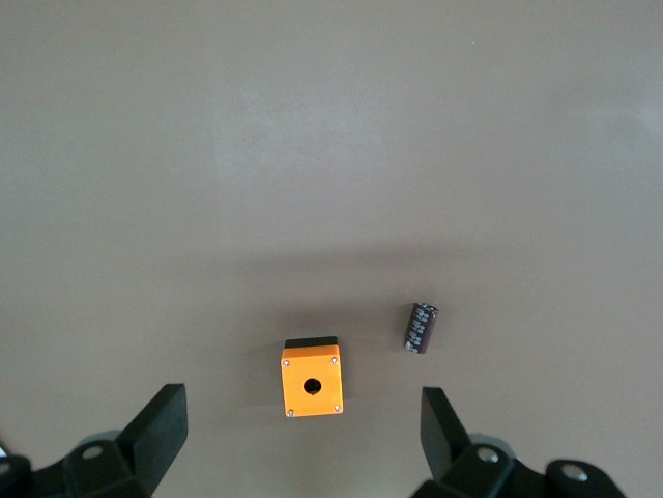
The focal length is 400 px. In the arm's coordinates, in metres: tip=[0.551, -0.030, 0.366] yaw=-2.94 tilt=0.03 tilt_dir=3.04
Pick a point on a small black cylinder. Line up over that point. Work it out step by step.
Small black cylinder: pixel (421, 327)
Where the gripper would land: (315, 261)
Error right in the image ≈ 0.138 m
Error up in the image ≈ -0.086 m
Image right, in the arm's axes = (cos(yaw), sin(yaw)) = (cos(-2.94), sin(-2.94)) = (-0.980, -0.200)
Image up, in the arm's axes = (-sin(yaw), cos(yaw)) = (0.200, -0.980)
Move = error right × image right + error up × image up = 0.138 × (-0.980, -0.200) + (-0.086) × (0.200, -0.980) = (-0.152, 0.057) m
New position = tip + move = (0.551, -0.030) + (-0.152, 0.057) = (0.399, 0.027) m
Length of the move = √((-0.152)² + 0.057²) = 0.162 m
Already lined up (within 0.02 m)? 0.162 ≥ 0.02, so no
